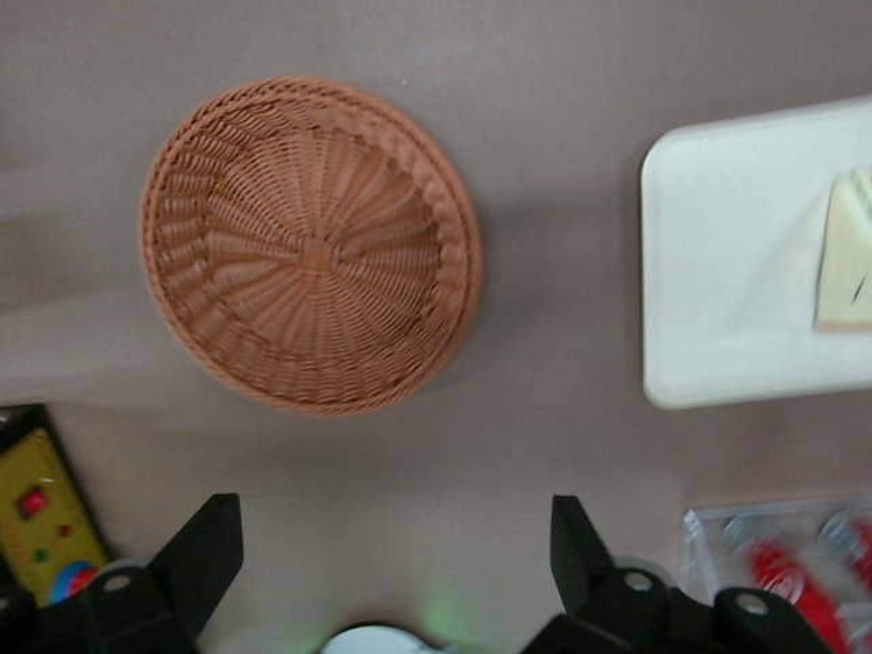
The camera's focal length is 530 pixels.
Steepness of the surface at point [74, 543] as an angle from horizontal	90 deg
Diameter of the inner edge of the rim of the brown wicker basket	0.275m
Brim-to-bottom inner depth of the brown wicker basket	0.046m
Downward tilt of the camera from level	68 deg
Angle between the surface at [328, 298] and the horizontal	2 deg
